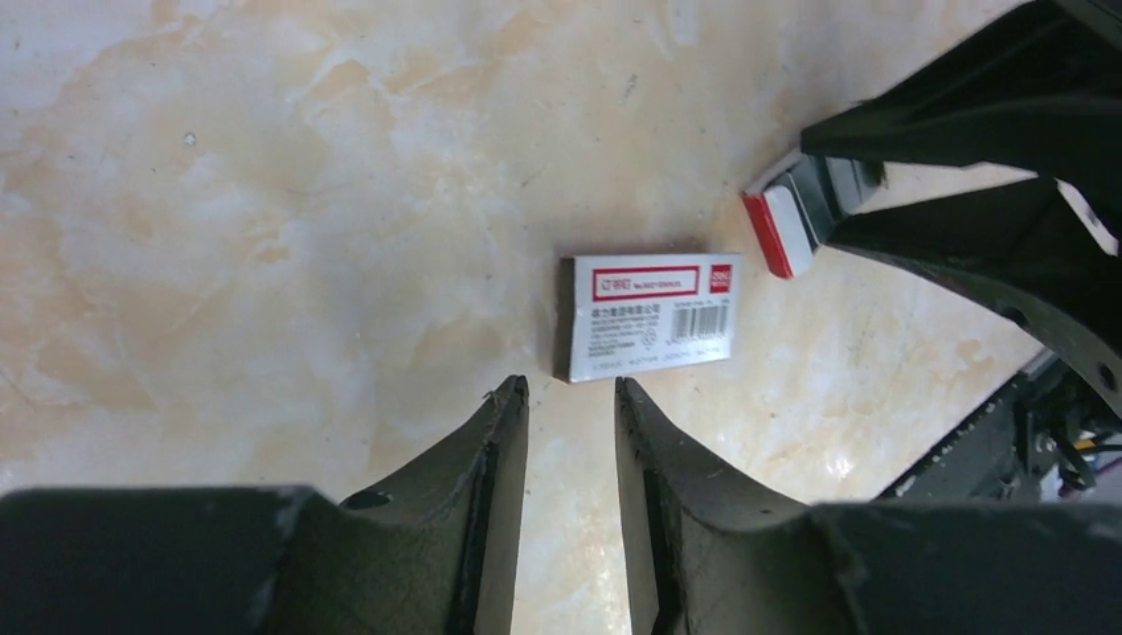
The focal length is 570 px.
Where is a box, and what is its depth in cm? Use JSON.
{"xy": [648, 304], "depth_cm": 18.4}
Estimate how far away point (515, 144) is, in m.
0.16
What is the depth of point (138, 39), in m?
0.12
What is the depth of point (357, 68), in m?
0.14
